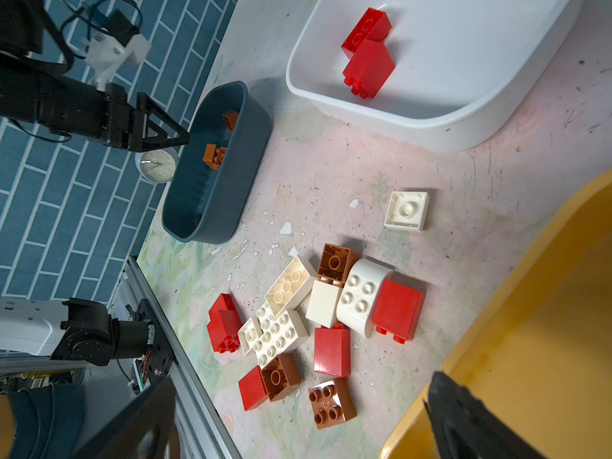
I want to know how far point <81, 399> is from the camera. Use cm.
63.0 centimetres.
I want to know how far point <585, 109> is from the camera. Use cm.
19.0 centimetres.
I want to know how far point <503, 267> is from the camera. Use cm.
19.2 centimetres.
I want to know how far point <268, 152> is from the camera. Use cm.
41.4 centimetres.
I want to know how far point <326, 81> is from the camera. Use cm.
33.8 centimetres.
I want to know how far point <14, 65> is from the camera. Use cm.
23.8 centimetres.
